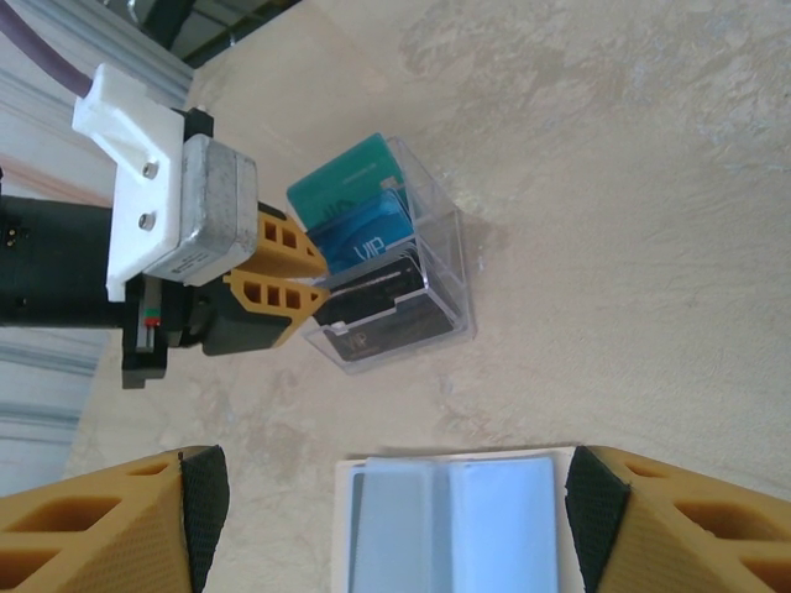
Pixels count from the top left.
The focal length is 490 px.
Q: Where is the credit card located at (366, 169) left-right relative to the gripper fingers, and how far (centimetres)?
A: 2.0 cm left.
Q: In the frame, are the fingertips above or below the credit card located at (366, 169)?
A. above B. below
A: B.
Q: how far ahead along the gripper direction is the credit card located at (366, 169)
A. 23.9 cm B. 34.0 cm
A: A.
